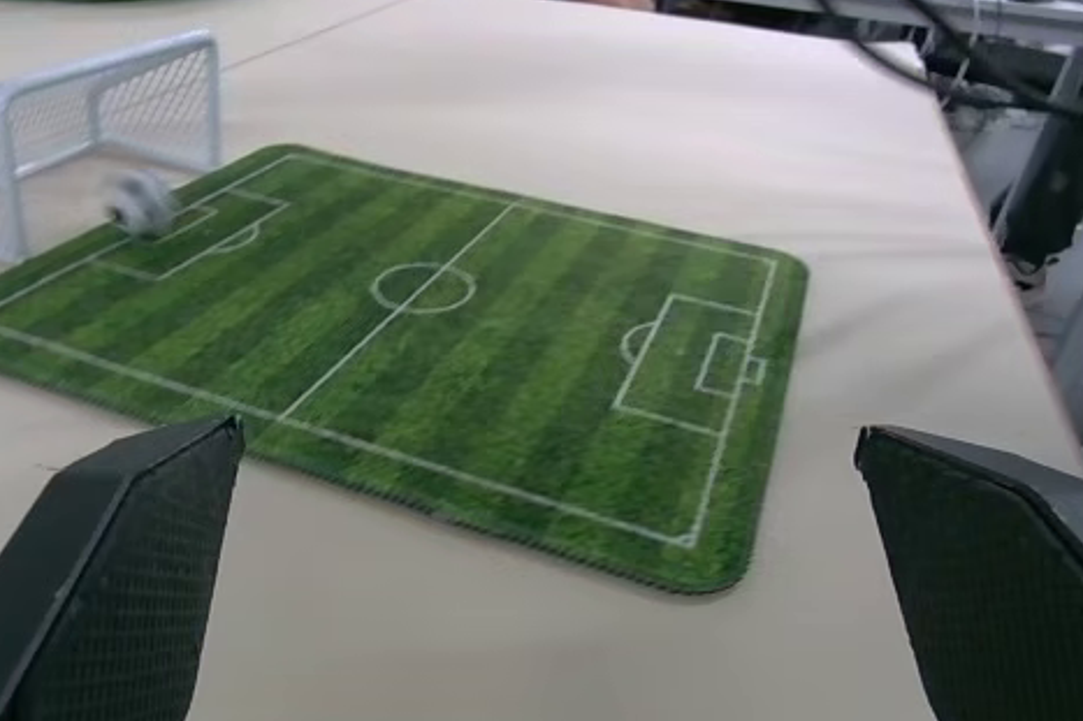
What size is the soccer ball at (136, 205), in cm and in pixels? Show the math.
Real size ≈ 2.2 cm
Opposite edges: (107, 205), (175, 205)
Size in the image = 175 − 107 = 68 px
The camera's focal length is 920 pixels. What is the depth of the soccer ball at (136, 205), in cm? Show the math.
Distance = focal length × real size ÷ size in the image = 920 × 2.2 ÷ 68 = 29.8 cm
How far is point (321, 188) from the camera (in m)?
0.37
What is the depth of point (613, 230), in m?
0.35
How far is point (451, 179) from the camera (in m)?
0.39
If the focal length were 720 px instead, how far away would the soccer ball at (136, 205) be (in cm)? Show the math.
Distance = focal length × real size ÷ size in the image = 720 × 2.2 ÷ 68 = 23.3 cm
